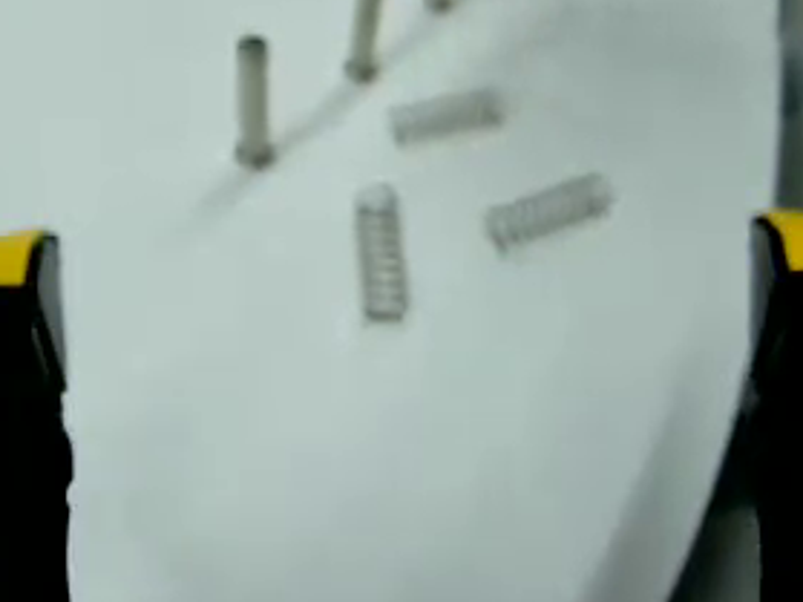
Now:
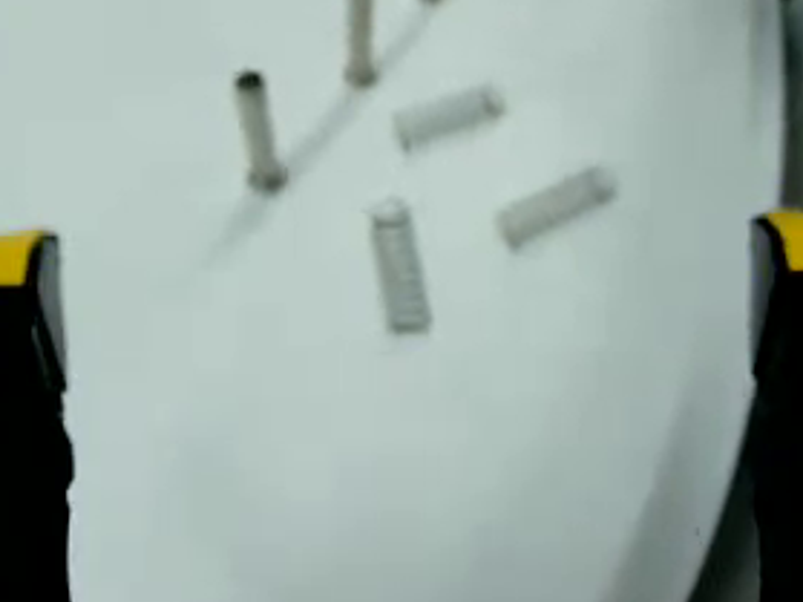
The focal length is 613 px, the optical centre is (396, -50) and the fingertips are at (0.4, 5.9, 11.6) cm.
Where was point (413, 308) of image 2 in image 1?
[393, 296]
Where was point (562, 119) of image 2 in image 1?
[560, 130]
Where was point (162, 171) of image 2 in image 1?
[152, 135]
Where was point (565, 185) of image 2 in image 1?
[559, 192]
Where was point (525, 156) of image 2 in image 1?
[520, 162]
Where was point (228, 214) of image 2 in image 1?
[214, 184]
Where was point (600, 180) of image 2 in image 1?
[594, 190]
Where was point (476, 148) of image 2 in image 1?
[471, 149]
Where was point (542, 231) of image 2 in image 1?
[532, 237]
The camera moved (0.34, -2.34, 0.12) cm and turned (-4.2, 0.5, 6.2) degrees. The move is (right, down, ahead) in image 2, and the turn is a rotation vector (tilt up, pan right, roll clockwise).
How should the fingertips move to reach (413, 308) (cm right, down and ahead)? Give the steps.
Match in image 1: (393, 296)
Lens distortion: too large to triangulate
Depth by eye ≈ 19.0 cm
Right of the camera ≈ 0.6 cm
Down from the camera ≈ 12.6 cm
Offset = (right, down, depth) − fingertips = (0.6, 12.6, 19.0) − (0.4, 5.9, 11.6) = (0.2, 6.7, 7.4) cm
Would the fingertips close on that exact spot? no
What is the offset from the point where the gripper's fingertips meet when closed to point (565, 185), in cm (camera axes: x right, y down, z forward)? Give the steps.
Match in image 1: (559, 192)
Lens distortion: significant, but it mostly cancels in the depth
Corrected for the turn = (559, 192) rotated by (4.2, -0.5, -6.2) degrees = (571, 123)
Disparity in y = 123 − 185 = -62 px
Pixels from centre = 123 − (-50) = 173 px
Depth = (focal length × move down − pixels from centre × move ahead) ÷ disparity = (613 × (-2.34) − 173 × 0.12) ÷ (-62) = (-1434.42 − 20.76) ÷ (-62) = -1455.18 ÷ (-62) = 23.5 cm
Right of the camera ≈ 7.0 cm
Down from the camera ≈ 9.7 cm
Offset = (right, down, depth) − fingertips = (7.0, 9.7, 23.5) − (0.4, 5.9, 11.6) = (6.6, 3.8, 11.9) cm
Would the fingertips close on that exact spot? no
